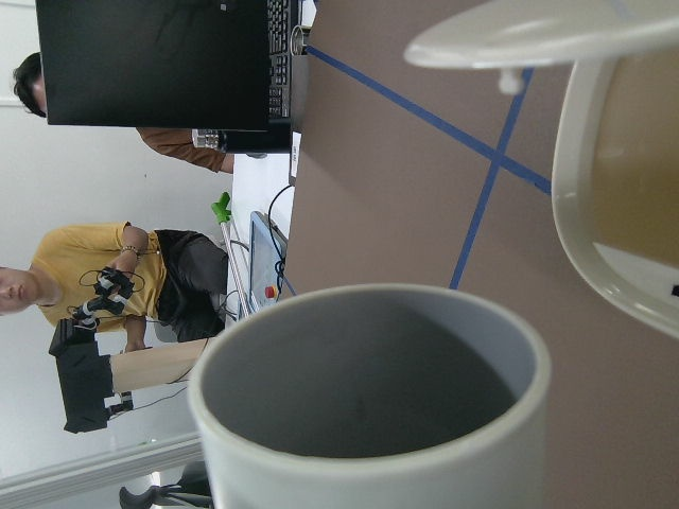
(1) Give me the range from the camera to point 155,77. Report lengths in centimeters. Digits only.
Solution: 70.2
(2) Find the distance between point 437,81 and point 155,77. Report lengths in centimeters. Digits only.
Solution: 43.4
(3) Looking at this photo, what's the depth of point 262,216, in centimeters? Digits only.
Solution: 124.6
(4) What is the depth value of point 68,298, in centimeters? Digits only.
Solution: 201.7
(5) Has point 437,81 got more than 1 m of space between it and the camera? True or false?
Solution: false
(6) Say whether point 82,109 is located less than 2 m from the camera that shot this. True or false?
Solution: true
